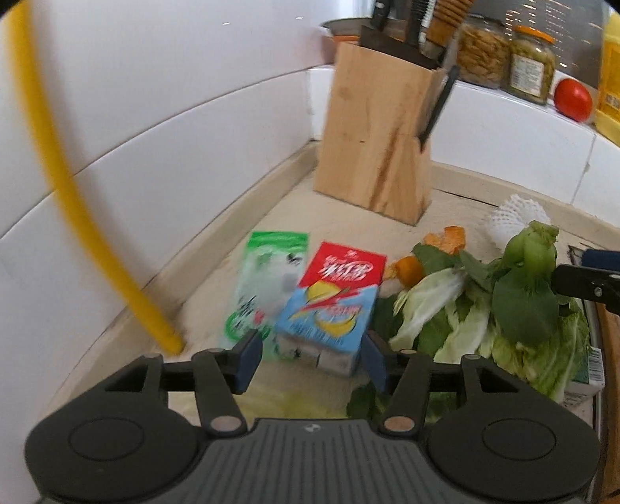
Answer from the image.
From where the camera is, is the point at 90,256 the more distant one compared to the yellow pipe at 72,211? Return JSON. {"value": true}
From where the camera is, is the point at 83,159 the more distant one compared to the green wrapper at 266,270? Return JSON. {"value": false}
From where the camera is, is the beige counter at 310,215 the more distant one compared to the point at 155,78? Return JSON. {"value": true}
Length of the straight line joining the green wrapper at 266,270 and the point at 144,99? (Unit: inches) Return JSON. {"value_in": 8.2}
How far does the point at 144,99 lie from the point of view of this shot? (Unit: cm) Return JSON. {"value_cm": 19.3}
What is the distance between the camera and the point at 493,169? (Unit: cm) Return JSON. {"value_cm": 37.2}
